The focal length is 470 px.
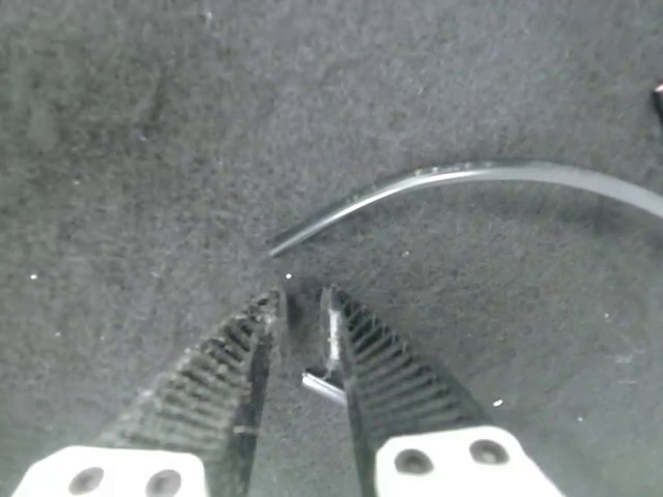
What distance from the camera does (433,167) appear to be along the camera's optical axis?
0.371ft

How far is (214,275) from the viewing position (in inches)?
4.76

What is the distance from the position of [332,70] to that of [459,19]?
30 millimetres

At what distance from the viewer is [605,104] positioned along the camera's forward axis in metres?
0.109

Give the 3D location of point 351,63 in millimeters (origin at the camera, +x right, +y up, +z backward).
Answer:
(6, 40, -105)

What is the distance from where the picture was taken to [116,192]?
0.372 feet

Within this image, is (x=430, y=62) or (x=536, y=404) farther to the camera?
(x=536, y=404)

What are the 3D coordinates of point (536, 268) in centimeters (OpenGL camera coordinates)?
(5.5, -0.7, -12.3)

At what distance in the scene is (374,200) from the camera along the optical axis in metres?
0.115

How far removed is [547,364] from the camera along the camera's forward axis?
0.437ft

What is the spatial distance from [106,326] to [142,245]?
0.084ft

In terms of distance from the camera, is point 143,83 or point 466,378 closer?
point 143,83

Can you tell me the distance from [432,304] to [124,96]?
0.298ft

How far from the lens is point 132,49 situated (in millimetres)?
103

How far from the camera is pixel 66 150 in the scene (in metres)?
0.110

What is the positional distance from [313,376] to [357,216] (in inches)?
1.88
